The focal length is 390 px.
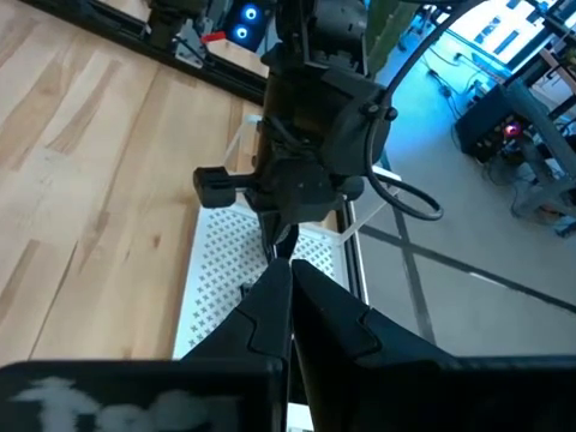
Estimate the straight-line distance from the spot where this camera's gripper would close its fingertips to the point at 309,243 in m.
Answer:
0.48

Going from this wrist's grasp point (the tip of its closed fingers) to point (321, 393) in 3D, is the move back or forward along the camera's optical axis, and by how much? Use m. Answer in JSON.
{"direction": "back", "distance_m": 0.032}

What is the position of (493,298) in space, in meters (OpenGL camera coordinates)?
(1.237, -0.495, -2.434)

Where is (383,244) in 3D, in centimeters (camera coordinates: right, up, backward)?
(52.2, -15.5, -219.8)

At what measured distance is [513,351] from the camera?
2219mm

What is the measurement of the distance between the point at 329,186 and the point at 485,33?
15.925 feet

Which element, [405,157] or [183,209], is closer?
[183,209]

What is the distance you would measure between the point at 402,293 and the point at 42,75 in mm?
1870

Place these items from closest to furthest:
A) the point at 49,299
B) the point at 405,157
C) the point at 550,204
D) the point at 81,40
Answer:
the point at 49,299
the point at 81,40
the point at 405,157
the point at 550,204

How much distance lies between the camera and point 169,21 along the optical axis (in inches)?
24.78

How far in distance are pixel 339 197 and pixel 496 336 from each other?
2.25 m

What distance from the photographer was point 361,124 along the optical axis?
1.020 ft

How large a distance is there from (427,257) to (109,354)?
2216mm

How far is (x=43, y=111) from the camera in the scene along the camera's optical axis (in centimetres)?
49.1

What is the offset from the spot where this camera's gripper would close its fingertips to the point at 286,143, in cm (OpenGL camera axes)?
(-0.5, 8.7, -26.2)

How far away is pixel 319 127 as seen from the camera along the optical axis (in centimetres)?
31.9

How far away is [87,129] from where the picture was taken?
1.672ft

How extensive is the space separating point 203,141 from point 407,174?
95.21 inches

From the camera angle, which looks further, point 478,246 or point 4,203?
point 478,246

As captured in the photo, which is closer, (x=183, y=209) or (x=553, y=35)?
(x=183, y=209)

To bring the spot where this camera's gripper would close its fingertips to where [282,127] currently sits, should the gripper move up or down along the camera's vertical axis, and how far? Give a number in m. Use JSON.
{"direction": "up", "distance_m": 0.101}

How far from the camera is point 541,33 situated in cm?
380.9

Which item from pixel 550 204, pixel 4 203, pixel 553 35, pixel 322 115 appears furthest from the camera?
pixel 553 35

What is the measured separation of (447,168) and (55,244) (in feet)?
10.64

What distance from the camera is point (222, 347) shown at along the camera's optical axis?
61mm

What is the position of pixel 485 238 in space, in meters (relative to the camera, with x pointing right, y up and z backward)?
(1.381, -0.155, -2.833)

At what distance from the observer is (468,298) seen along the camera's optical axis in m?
2.30
